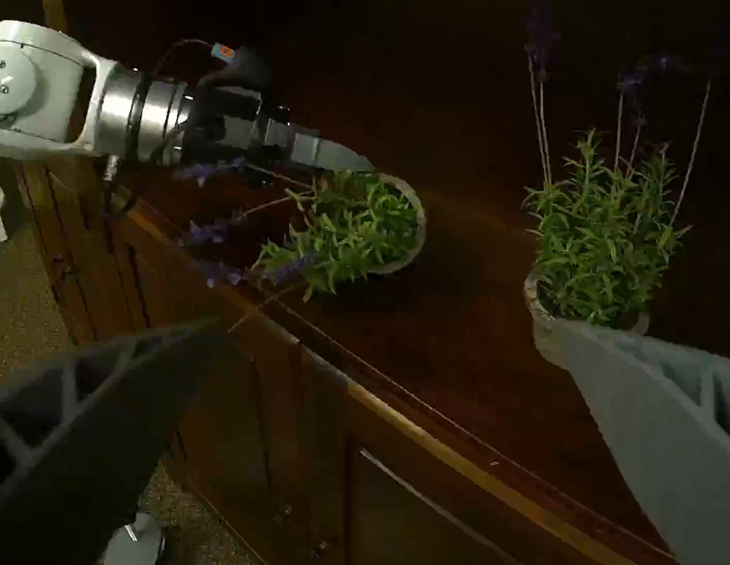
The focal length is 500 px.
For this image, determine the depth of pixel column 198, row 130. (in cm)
38.9
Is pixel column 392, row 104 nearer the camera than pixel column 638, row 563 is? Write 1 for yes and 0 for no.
0
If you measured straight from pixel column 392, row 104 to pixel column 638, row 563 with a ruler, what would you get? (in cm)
55.0
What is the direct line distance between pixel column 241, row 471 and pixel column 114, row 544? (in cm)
42.0
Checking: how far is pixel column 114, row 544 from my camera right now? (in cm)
94.0
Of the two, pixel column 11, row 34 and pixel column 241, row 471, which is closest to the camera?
pixel column 11, row 34
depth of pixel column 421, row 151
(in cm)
64.3
